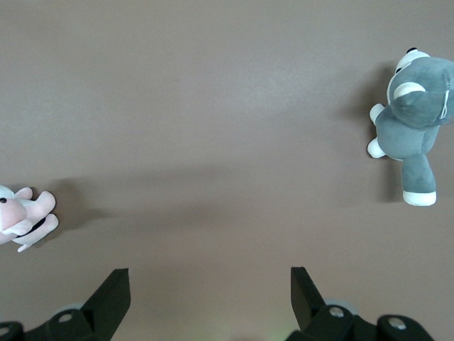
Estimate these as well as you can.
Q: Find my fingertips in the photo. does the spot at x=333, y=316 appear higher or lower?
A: Lower
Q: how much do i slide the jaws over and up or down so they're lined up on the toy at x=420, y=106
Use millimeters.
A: 316 mm right / 131 mm up
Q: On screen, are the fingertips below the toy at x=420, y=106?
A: Yep
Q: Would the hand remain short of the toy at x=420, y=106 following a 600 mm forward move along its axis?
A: Nope
